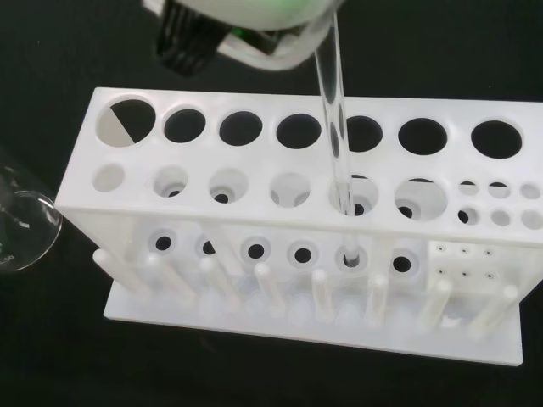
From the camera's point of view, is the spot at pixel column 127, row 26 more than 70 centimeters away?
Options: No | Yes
No
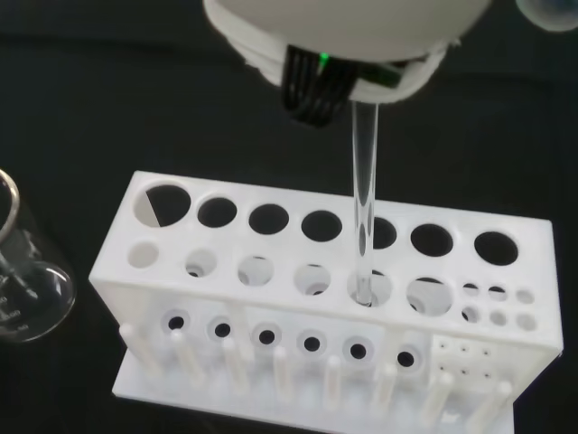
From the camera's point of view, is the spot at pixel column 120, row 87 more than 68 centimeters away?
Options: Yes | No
No
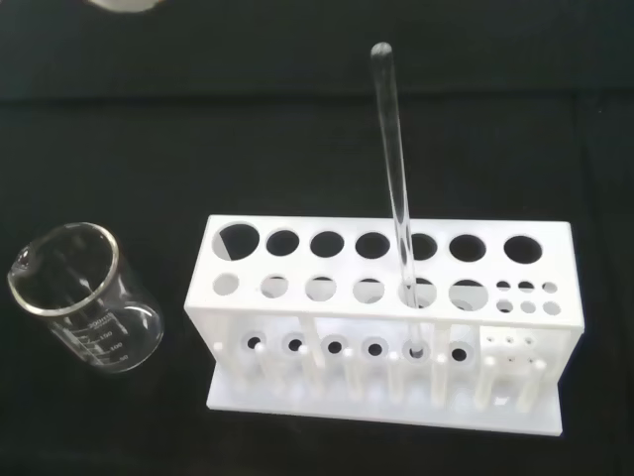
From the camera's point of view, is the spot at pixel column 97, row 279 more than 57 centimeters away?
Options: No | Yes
No
